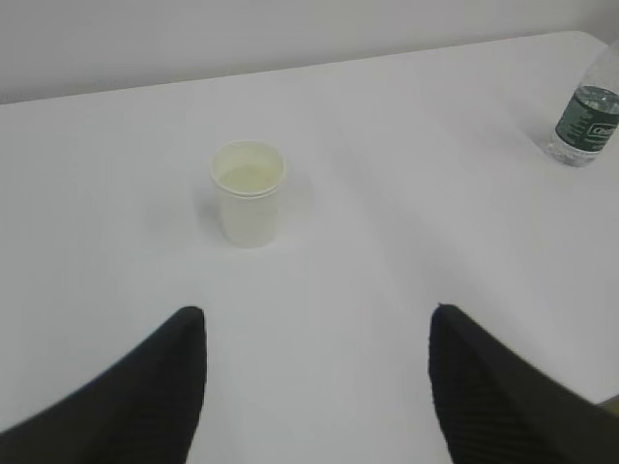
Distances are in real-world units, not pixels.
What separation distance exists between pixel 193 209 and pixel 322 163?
0.532 feet

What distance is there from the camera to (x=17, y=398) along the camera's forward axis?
355 millimetres

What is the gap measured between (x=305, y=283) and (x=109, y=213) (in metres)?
0.215

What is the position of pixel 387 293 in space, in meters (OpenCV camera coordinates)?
(0.073, 0.073, 0.447)

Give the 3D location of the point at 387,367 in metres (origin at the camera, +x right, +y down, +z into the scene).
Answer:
(0.064, 0.126, 0.395)

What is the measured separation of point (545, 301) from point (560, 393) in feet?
1.373

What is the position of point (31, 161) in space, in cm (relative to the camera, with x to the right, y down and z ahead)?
(-30.8, -6.0, 53.2)

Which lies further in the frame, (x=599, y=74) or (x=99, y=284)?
(x=599, y=74)

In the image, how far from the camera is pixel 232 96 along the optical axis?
0.650m

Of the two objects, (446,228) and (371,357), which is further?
(446,228)

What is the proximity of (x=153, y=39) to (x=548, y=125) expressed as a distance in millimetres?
549

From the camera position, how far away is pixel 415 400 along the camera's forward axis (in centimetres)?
37.8

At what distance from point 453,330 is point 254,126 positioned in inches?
20.97

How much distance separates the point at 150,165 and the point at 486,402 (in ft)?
1.673

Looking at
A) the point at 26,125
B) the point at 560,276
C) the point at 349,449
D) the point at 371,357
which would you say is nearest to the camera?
the point at 349,449

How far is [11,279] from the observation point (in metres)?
0.426

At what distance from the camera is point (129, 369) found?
89 mm

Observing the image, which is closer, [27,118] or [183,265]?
[183,265]

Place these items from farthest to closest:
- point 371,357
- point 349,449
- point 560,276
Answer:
point 560,276 > point 371,357 > point 349,449

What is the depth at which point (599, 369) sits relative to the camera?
1.344 feet

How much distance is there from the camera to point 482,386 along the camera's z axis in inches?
3.57

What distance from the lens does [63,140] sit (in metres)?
0.560

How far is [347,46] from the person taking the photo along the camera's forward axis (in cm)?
75.1
